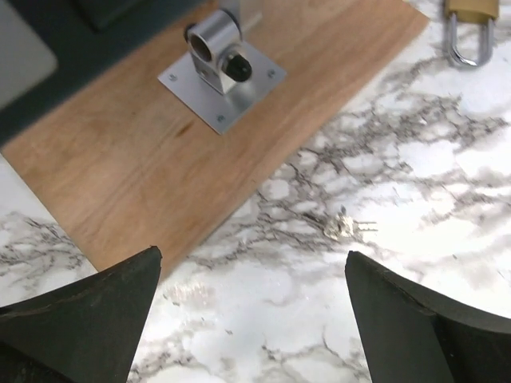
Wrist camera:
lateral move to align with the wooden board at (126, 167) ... left 119 mm
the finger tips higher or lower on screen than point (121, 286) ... higher
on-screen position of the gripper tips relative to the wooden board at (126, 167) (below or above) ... below
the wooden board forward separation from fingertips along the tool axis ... 130 mm
